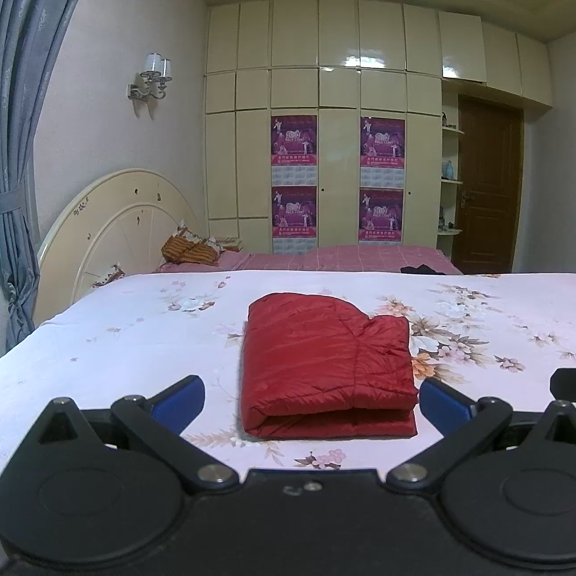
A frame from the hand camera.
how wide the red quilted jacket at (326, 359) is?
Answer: 24.4cm
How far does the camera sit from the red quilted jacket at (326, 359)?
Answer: 42.7cm
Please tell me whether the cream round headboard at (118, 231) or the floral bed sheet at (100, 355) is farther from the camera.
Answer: the cream round headboard
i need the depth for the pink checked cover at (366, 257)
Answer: 216.6cm
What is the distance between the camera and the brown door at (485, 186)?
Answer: 305.3cm
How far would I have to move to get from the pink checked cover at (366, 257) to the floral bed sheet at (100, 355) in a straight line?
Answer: 184.0cm
